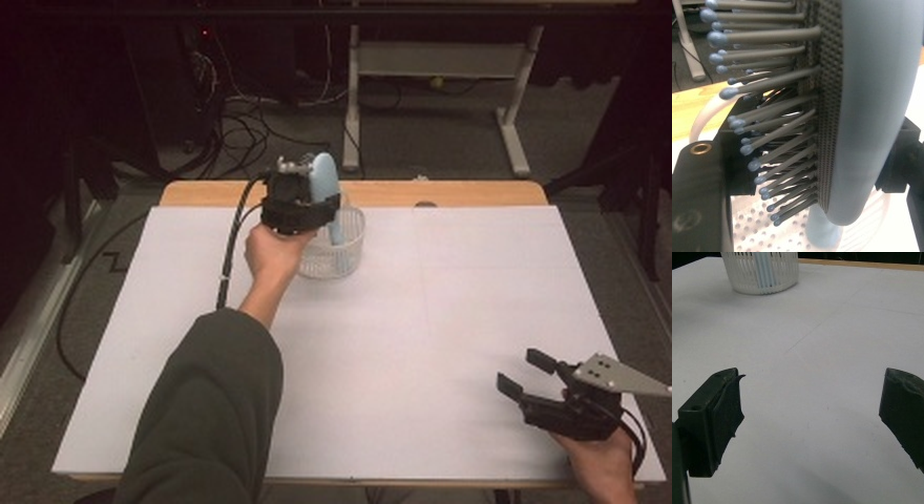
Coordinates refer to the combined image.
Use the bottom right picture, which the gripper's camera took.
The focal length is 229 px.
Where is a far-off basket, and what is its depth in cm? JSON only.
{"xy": [760, 271], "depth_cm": 33.8}
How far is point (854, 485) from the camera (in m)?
0.131
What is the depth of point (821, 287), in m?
0.362
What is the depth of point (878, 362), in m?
0.208
